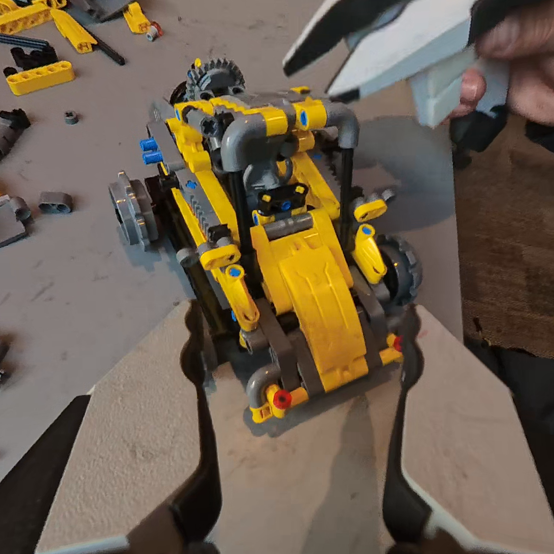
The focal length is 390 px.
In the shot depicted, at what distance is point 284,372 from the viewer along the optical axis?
6.42 inches

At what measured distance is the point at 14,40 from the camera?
0.999 ft

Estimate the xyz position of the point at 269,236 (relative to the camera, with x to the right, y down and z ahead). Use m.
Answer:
(-0.003, -0.015, 0.175)

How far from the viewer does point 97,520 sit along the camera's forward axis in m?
0.061

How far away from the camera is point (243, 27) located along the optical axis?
35.6 cm

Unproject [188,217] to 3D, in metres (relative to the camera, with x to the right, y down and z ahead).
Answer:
(-0.039, -0.024, 0.188)

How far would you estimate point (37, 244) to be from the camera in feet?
0.733

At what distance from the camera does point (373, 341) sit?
17.7cm

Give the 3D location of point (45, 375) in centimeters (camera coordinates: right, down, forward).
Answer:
(-10.6, 4.8, 18.5)

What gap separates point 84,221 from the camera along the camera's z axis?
23.5cm

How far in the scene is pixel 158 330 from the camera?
4.46 inches

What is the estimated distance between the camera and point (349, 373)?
0.564 ft
